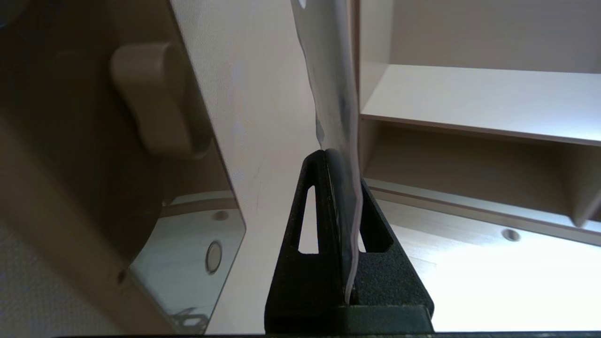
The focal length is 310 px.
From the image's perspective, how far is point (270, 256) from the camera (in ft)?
0.960

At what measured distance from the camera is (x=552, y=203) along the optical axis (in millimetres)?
1130

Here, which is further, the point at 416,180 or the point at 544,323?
the point at 416,180

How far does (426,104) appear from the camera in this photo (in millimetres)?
1096

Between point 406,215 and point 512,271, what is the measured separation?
0.385 m

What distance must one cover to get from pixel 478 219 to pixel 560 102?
1.579 ft

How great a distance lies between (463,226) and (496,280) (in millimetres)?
218

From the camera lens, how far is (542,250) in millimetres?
1058

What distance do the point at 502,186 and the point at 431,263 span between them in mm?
464

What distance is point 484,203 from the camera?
3.780 feet

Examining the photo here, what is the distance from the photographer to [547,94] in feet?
3.511

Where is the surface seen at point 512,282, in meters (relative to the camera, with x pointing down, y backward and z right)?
(0.359, -0.983, 0.689)

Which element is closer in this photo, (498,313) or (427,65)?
(498,313)

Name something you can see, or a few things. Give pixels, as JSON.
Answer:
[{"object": "sign", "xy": [331, 80]}]

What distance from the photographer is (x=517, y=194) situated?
1176mm

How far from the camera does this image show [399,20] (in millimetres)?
1267

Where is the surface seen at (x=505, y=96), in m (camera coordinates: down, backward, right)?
(-0.269, -1.083, 0.735)
